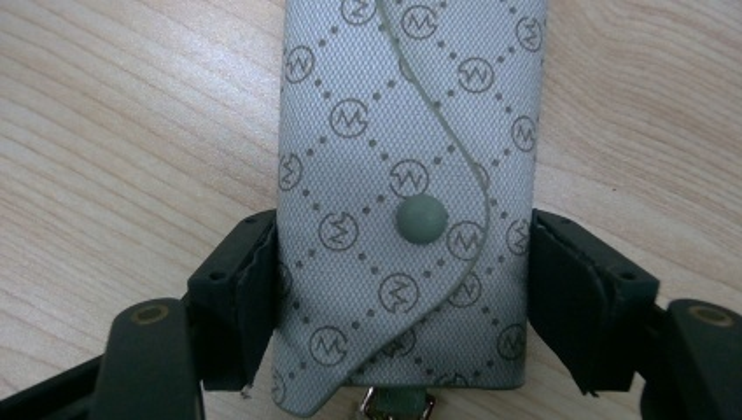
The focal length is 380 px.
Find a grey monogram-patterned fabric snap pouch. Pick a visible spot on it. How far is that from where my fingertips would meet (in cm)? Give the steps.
Where the fingertips would meet: pixel (400, 231), depth ≈ 11.2 cm
Grey monogram-patterned fabric snap pouch: pixel (406, 202), depth ≈ 7.3 cm
Ahead = object depth − fingertip depth = 7.3 − 11.2 = -3.9 cm
Right of the fingertips ≈ -0.2 cm
Down from the fingertips ≈ -0.8 cm
Total distance = √(ahead² + right² + down²) = √((-3.9)² + (-0.2)² + (-0.8)²) = 4.0 cm
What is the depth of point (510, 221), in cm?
7.7
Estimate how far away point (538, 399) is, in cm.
10.8
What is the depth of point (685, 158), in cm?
10.8
